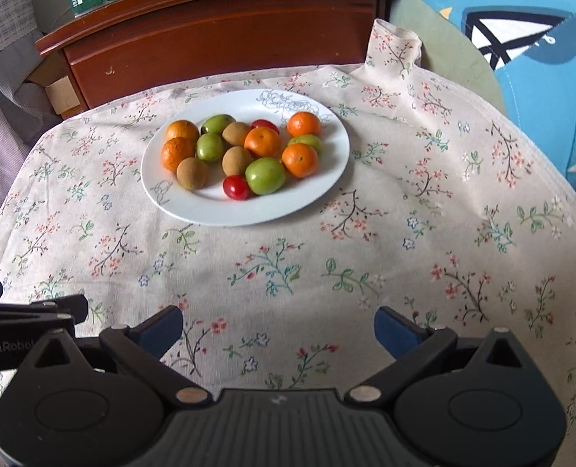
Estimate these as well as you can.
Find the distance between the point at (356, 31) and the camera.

About 325 mm.

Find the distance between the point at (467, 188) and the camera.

About 250 mm.

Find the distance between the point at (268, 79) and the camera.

About 370 mm.

